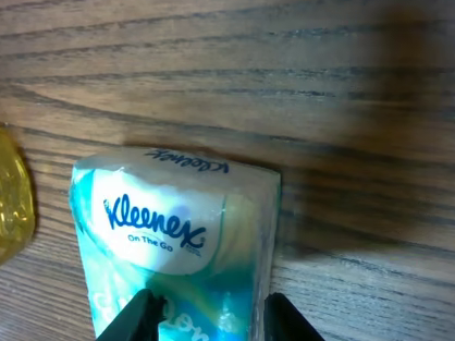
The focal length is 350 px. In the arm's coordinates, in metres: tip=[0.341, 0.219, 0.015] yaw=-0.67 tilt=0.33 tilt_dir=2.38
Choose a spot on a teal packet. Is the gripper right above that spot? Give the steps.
Teal packet: at (174, 209)
Going straight down, the gripper lands at: (220, 309)
Gap right in the image: about -0.011 m
Gap up in the image: about 0.030 m
Image right, in the arm's axes = (cos(yaw), sin(yaw)) = (cos(-0.67), sin(-0.67)) = (0.784, -0.621)
Image up, in the arm's axes = (-sin(yaw), cos(yaw)) = (0.621, 0.784)
Move = gap right * image right + gap up * image up = -0.011 * (0.784, -0.621) + 0.030 * (0.621, 0.784) = (0.010, 0.030) m
Target = tip + move = (0.341, 0.219) + (0.010, 0.030) = (0.351, 0.249) m
Length of the move = sqrt(0.010^2 + 0.030^2) = 0.032 m
Lined up (within 0.02 m)? 0.032 >= 0.02, so no
